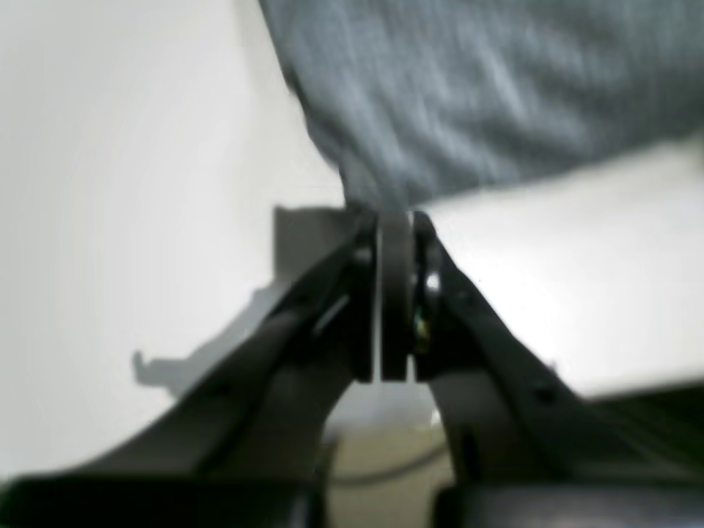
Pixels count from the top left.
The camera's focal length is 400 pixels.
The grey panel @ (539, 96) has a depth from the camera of 0.151 metres.
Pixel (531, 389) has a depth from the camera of 0.060 metres.
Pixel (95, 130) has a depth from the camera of 0.199 metres.
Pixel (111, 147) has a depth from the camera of 0.197 metres.
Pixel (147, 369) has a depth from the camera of 0.183 metres.
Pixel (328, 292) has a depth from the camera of 0.087 metres.
